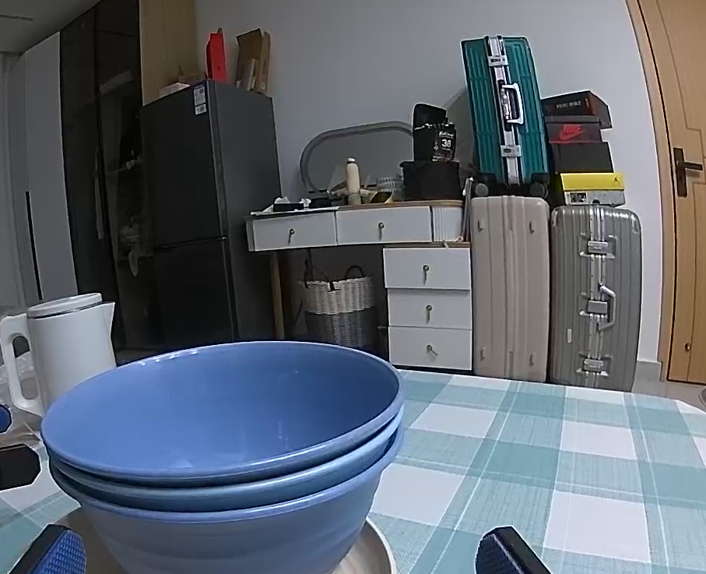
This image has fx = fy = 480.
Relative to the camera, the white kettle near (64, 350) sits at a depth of 0.70 m.
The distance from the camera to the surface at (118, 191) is 2.84 m.
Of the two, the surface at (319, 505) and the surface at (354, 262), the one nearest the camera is the surface at (319, 505).
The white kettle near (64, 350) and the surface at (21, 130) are 3.18 m apart.
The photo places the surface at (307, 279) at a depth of 2.50 m.
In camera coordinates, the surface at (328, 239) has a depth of 2.20 m.
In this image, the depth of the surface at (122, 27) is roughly 2.64 m.
